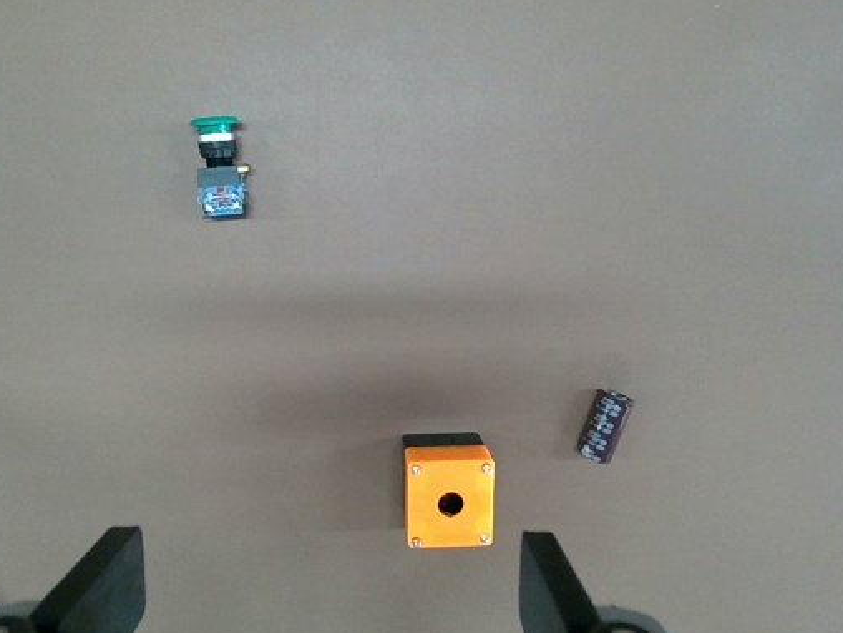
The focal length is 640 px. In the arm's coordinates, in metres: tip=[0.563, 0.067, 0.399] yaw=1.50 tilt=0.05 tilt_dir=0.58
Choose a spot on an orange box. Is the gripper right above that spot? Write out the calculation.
Orange box: pixel (448, 467)
Where the gripper would land: (348, 309)
Error right in the picture ≈ 0.081 m
Error up in the picture ≈ -0.129 m
Picture right, in the arm's axes = (cos(yaw), sin(yaw)) = (cos(1.50), sin(1.50)) = (0.071, 0.997)
Picture up, in the arm's axes = (-sin(yaw), cos(yaw)) = (-0.997, 0.071)
Move = error right × picture right + error up × picture up = 0.081 × (0.071, 0.997) + (-0.129) × (-0.997, 0.071) = (0.134, 0.072) m
New position = tip + move = (0.563, 0.067) + (0.134, 0.072) = (0.697, 0.139) m
Distance to move = √(0.134² + 0.072²) = 0.152 m
Lined up (within 0.02 m)? 0.152 ≥ 0.02, so no
